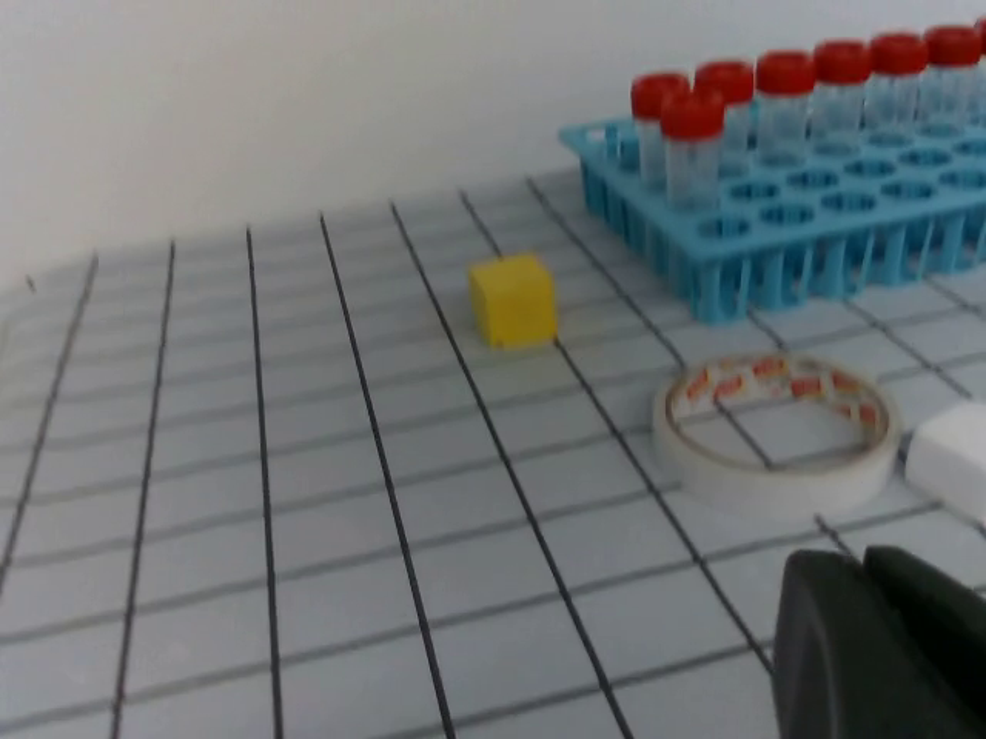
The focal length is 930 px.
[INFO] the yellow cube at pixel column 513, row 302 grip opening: 0.04 m
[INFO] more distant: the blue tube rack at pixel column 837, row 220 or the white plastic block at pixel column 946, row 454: the blue tube rack
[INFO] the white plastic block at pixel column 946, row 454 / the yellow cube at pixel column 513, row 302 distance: 0.21 m
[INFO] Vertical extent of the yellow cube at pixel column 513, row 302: 0.04 m
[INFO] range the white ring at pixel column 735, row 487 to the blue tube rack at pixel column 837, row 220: 0.18 m
